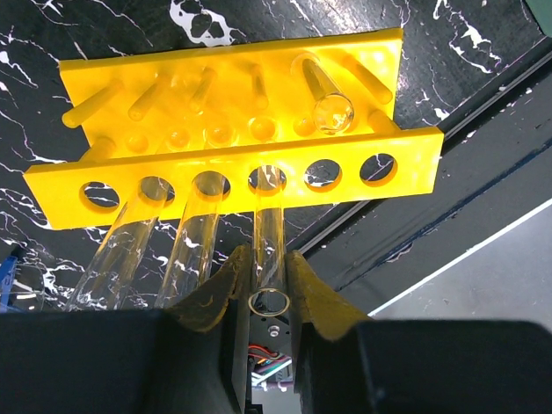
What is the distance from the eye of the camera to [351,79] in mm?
239

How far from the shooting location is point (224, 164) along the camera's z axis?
0.187 m

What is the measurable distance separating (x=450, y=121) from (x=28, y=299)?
1.471 ft

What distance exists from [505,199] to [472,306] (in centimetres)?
15.8

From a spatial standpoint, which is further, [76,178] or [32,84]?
[32,84]

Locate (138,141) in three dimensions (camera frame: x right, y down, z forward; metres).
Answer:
(-0.103, -0.049, 0.256)

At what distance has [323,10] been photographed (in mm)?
227

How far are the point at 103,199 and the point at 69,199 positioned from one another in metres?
0.113

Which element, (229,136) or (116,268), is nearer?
(116,268)

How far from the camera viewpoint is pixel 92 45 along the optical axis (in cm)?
23.0

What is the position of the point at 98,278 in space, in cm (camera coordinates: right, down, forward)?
(-7.7, 3.1, 14.7)

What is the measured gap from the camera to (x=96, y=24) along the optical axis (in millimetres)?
223

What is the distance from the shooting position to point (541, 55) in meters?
0.255

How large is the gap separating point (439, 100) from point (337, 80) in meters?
0.090

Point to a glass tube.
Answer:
[269,229]

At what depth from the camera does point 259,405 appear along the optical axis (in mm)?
395

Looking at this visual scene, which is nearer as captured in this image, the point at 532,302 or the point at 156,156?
the point at 156,156

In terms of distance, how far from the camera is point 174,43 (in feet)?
0.763

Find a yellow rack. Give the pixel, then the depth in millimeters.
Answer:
(126,185), 190 millimeters
